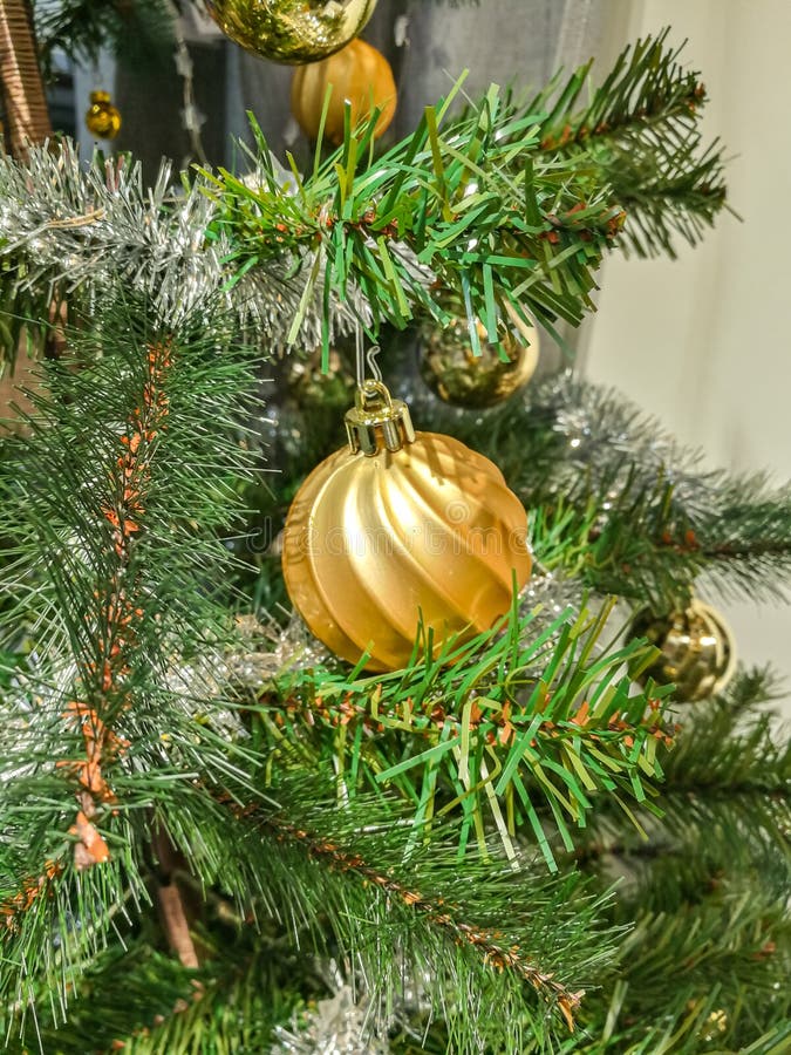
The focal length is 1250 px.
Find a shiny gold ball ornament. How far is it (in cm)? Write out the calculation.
Position in the image: (402, 538)
Edges: (381, 669), (404, 405)
Apparent span = √((404 - 381)² + (669 - 405)²) = 265 px
Actual span ≈ 6.3 cm
Distance from the camera = focal length · actual span / apparent span = 1250 · 6.3 / 265 = 29.7 cm
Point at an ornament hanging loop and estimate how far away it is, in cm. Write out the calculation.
Position in the image: (377, 420)
Edges: (363, 381), (389, 450)
Apparent span = √((389 - 363)² + (450 - 381)²) = 74 px
Actual span ≈ 1.8 cm
Distance from the camera = focal length · actual span / apparent span = 1250 · 1.8 / 74 = 30.4 cm
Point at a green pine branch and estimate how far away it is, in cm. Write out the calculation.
Position in the image: (482, 730)
Edges: (253, 730), (668, 734)
Apparent span = √((668 - 253)² + (734 - 730)²) = 415 px
Actual span ≈ 9.4 cm
Distance from the camera = focal length · actual span / apparent span = 1250 · 9.4 / 415 = 28.3 cm
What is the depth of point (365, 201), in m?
0.261
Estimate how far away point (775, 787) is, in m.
0.382
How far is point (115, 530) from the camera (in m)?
0.253
